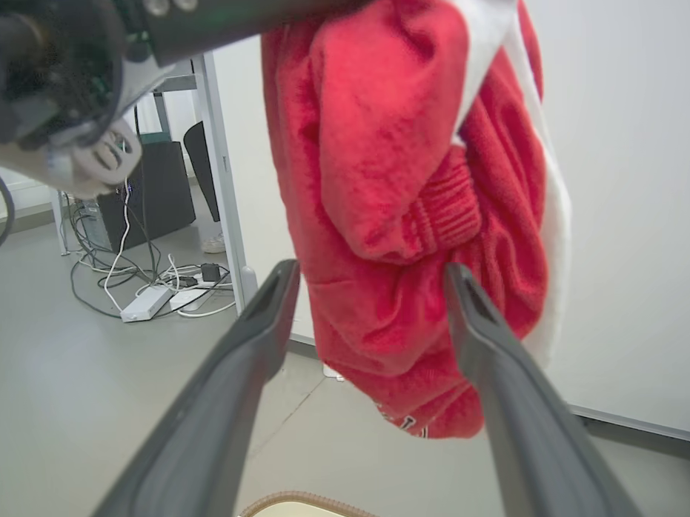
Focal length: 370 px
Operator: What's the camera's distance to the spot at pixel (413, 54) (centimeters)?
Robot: The camera is 7.6 cm from the spot at pixel (413, 54).
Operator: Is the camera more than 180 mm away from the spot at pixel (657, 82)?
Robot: yes
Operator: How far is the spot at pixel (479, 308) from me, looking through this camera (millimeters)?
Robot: About 81 mm.
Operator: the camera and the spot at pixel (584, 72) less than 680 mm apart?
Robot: yes
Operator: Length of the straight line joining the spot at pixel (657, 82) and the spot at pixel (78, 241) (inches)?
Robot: It comes to 88.2 in.
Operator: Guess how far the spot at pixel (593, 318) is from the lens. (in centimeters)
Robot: About 55.9 cm from the camera.
